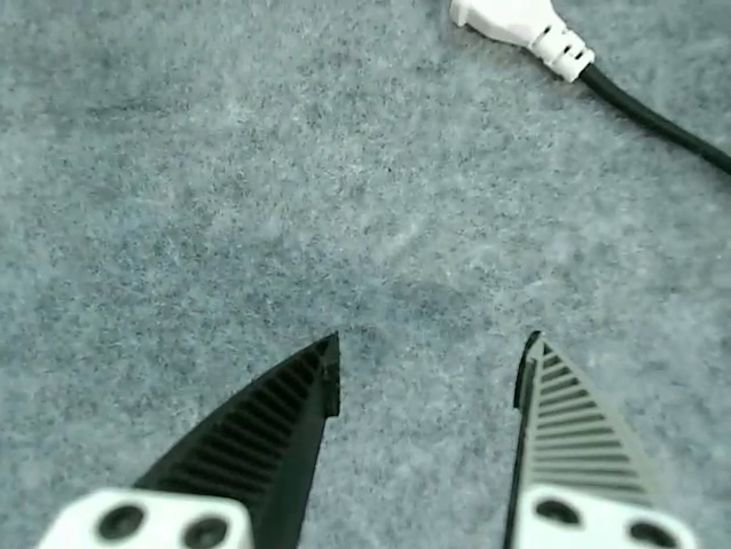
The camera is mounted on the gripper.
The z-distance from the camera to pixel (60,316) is 16.3 cm.
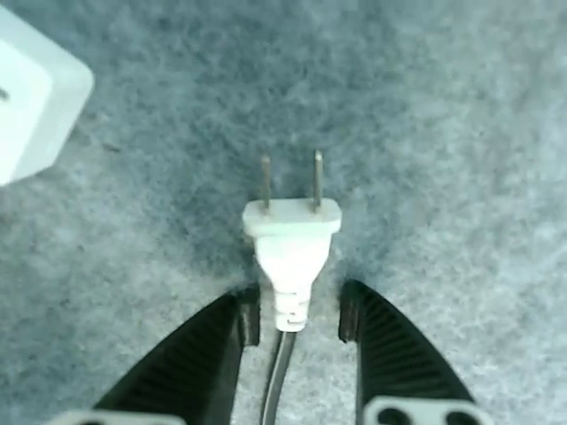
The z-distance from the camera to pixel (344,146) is 8.4 cm.
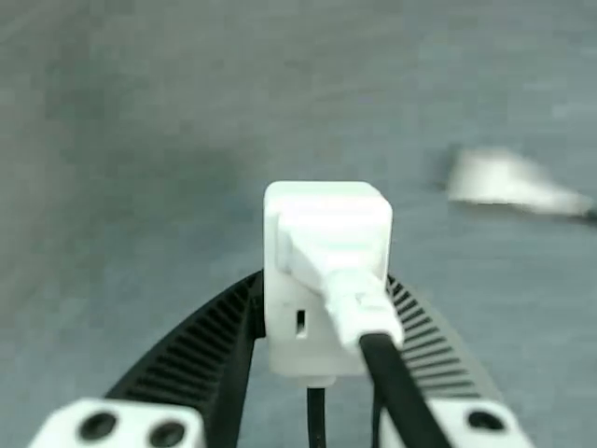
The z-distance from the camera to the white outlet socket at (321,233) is 10.5 cm.
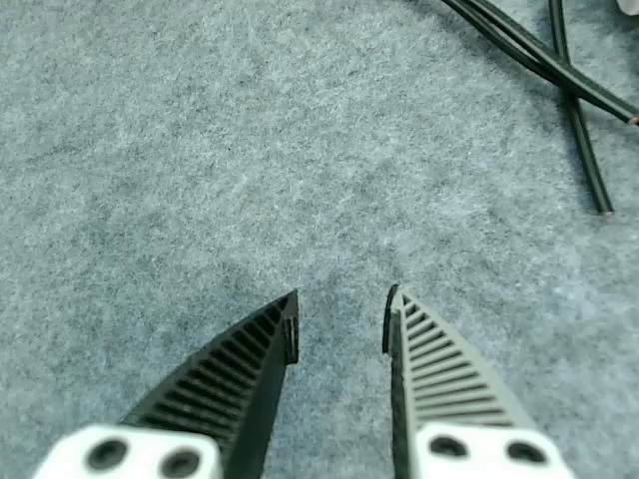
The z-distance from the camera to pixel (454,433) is 7.3 cm.
